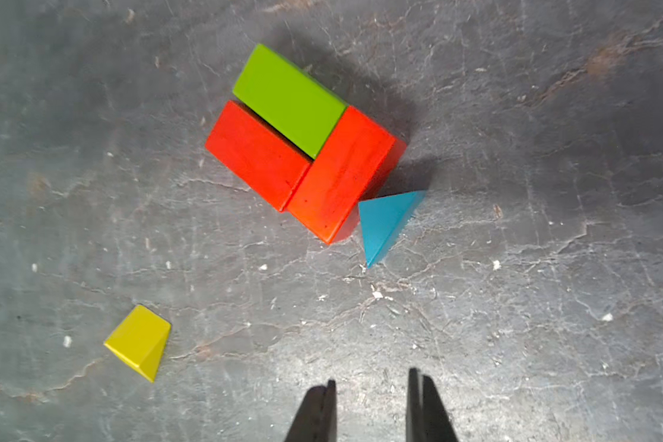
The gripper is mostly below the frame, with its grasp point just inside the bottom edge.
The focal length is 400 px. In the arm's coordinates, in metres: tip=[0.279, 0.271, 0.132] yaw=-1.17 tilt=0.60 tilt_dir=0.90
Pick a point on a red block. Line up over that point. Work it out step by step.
Red block: pixel (263, 158)
Going straight down, the gripper lands at: (433, 308)
Gap right in the image ≈ -0.085 m
Gap up in the image ≈ 0.072 m
Image right, in the arm's axes = (cos(yaw), sin(yaw)) = (cos(-1.17), sin(-1.17)) = (0.390, -0.921)
Image up, in the arm's axes = (-sin(yaw), cos(yaw)) = (0.921, 0.390)
Move = gap right * image right + gap up * image up = -0.085 * (0.390, -0.921) + 0.072 * (0.921, 0.390) = (0.033, 0.106) m
Target = tip + move = (0.279, 0.271) + (0.033, 0.106) = (0.312, 0.377) m
Length of the move = sqrt(0.033^2 + 0.106^2) = 0.111 m
Lined up before the move (within 0.02 m)? 0.111 >= 0.02, so no
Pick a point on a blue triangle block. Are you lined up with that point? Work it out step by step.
Blue triangle block: pixel (386, 212)
Going straight down, the gripper lands at: (433, 308)
Gap right in the image ≈ -0.020 m
Gap up in the image ≈ 0.047 m
Image right, in the arm's axes = (cos(yaw), sin(yaw)) = (cos(-1.17), sin(-1.17)) = (0.390, -0.921)
Image up, in the arm's axes = (-sin(yaw), cos(yaw)) = (0.921, 0.390)
Move = gap right * image right + gap up * image up = -0.020 * (0.390, -0.921) + 0.047 * (0.921, 0.390) = (0.035, 0.037) m
Target = tip + move = (0.279, 0.271) + (0.035, 0.037) = (0.314, 0.308) m
Length of the move = sqrt(0.035^2 + 0.037^2) = 0.051 m
Lined up (within 0.02 m)? 0.051 >= 0.02, so no
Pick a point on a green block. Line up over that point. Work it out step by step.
Green block: pixel (294, 104)
Going straight down, the gripper lands at: (433, 308)
Gap right in the image ≈ -0.066 m
Gap up in the image ≈ 0.098 m
Image right, in the arm's axes = (cos(yaw), sin(yaw)) = (cos(-1.17), sin(-1.17)) = (0.390, -0.921)
Image up, in the arm's axes = (-sin(yaw), cos(yaw)) = (0.921, 0.390)
Move = gap right * image right + gap up * image up = -0.066 * (0.390, -0.921) + 0.098 * (0.921, 0.390) = (0.065, 0.099) m
Target = tip + move = (0.279, 0.271) + (0.065, 0.099) = (0.344, 0.370) m
Length of the move = sqrt(0.065^2 + 0.099^2) = 0.118 m
Lined up before the move (within 0.02 m)? 0.118 >= 0.02, so no
